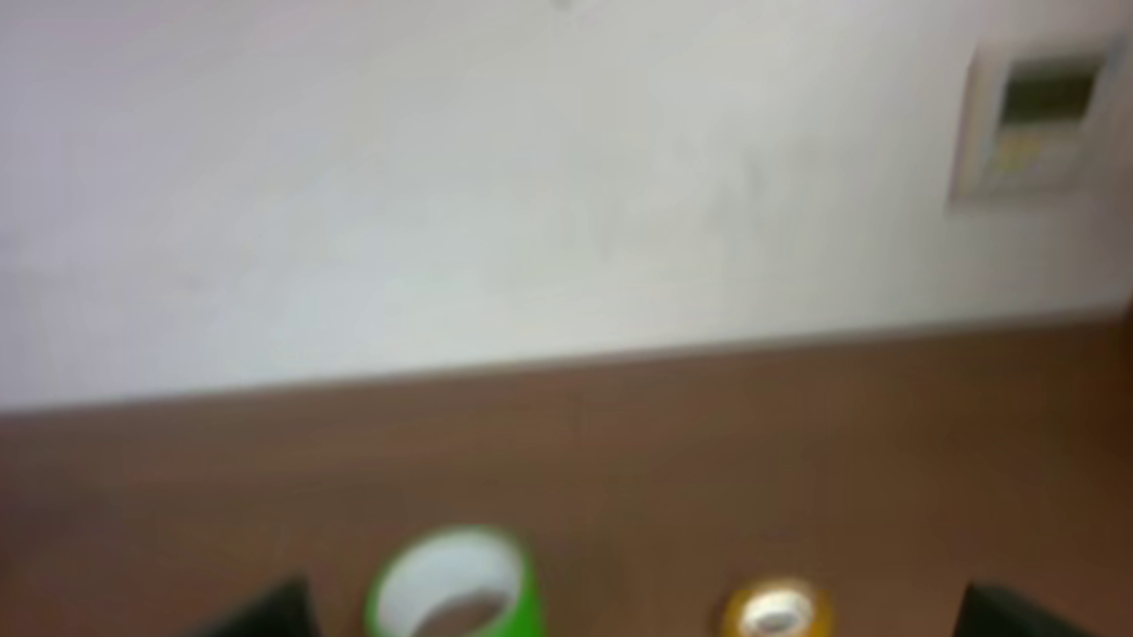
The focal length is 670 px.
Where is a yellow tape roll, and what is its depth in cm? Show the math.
Position in the image: (777, 613)
Endpoints: (724, 632), (828, 632)
Span in pixels = 828 - 724 = 104 px
Physical span: about 5.9 cm
Depth = focal length * physical span / span in pixels = 670 * 5.9 / 104 = 38.0 cm
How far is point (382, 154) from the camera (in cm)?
57.3
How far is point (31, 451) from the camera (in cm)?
60.2
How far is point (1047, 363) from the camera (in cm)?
61.4
